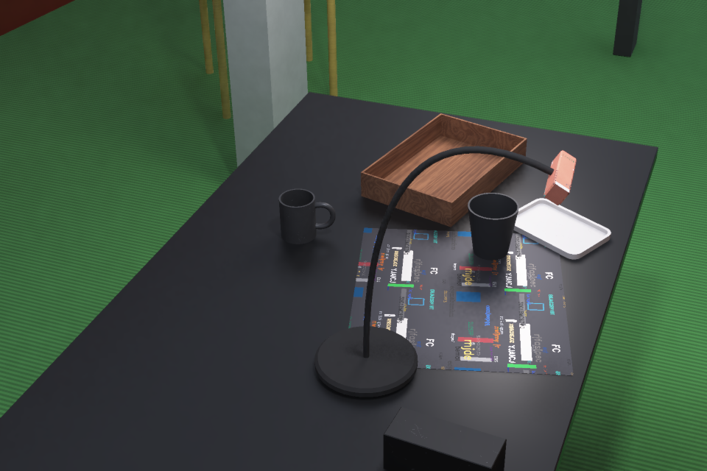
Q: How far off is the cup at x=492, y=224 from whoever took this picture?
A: about 6.2ft
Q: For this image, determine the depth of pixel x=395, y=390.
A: about 5.4ft
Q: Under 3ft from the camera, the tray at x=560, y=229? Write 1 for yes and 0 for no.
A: 0
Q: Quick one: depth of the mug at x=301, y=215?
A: about 6.4ft
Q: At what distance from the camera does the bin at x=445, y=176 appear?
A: about 7.1ft
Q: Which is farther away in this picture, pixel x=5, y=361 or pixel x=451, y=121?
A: pixel x=5, y=361
